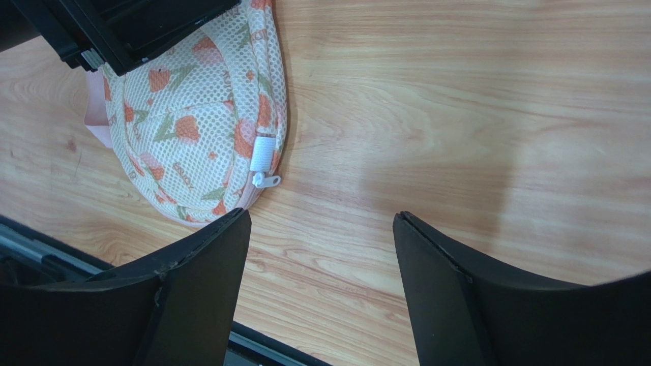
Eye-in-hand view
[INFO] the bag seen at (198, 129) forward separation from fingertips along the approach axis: 9.6 cm
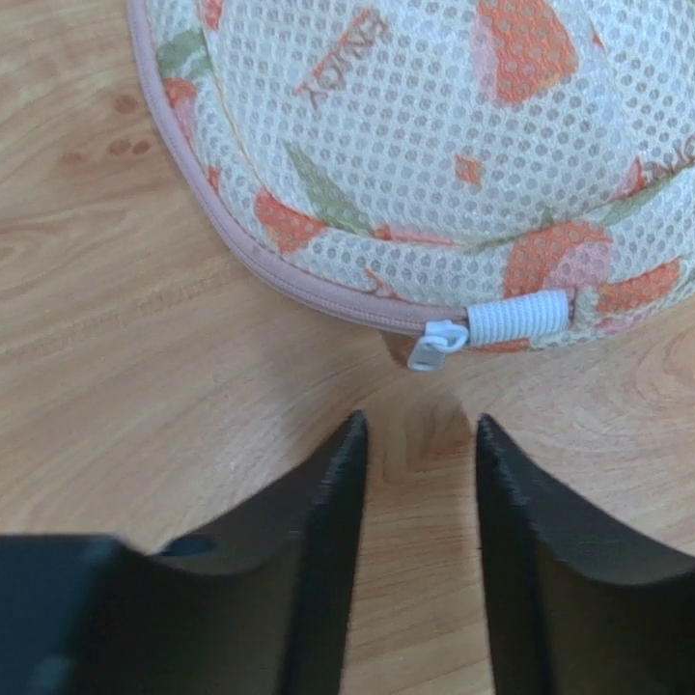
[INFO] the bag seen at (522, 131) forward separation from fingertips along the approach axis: 3.5 cm
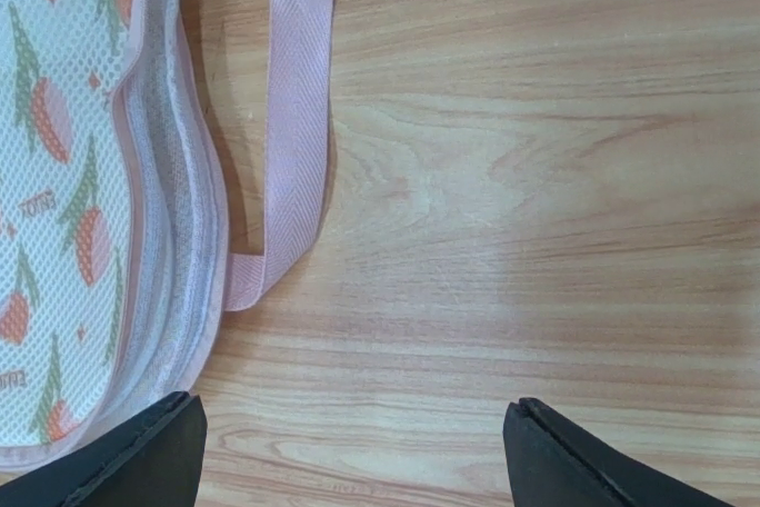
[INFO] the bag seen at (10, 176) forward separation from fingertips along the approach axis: 13.4 cm
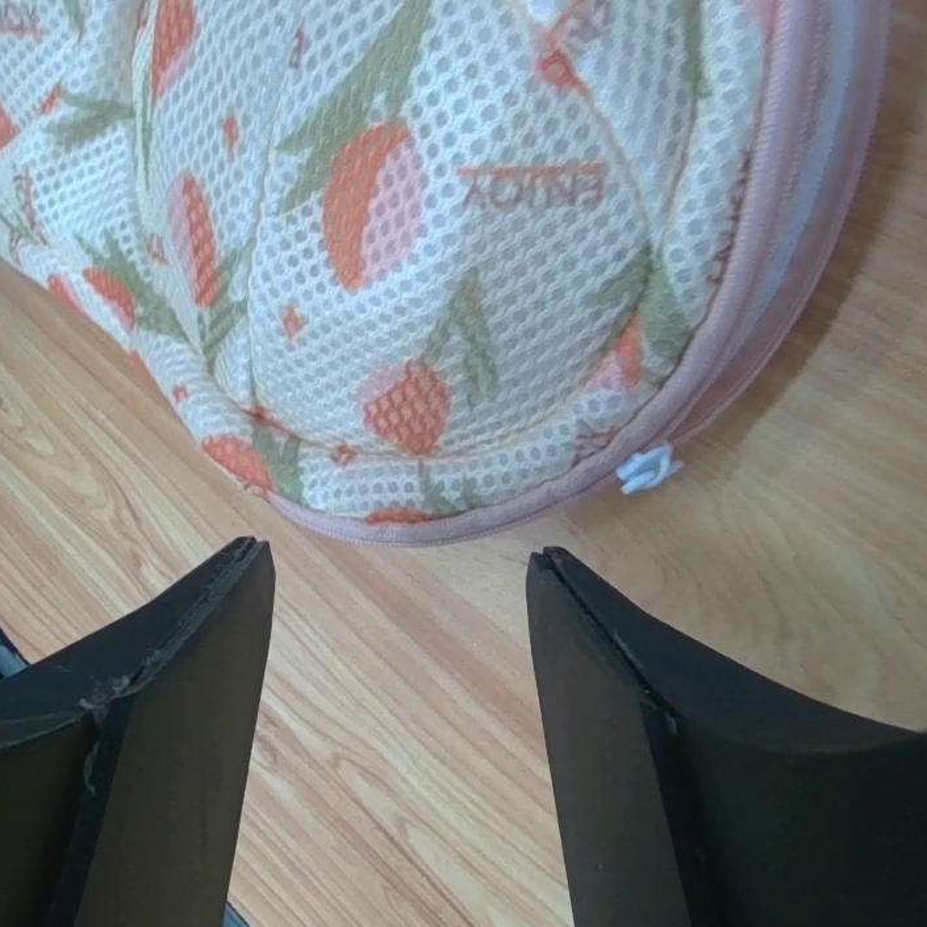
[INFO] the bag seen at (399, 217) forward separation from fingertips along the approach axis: 4.1 cm
